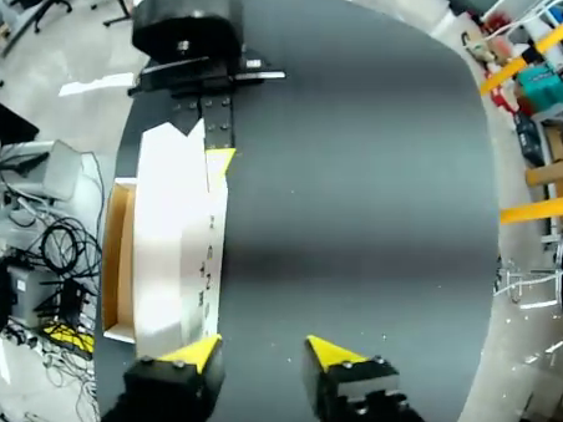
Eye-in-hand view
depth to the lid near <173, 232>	146 mm
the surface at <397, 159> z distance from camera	379 mm
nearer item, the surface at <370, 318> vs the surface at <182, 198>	The surface at <182, 198>
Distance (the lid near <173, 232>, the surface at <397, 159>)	354 mm
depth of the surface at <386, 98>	398 mm
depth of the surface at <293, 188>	345 mm
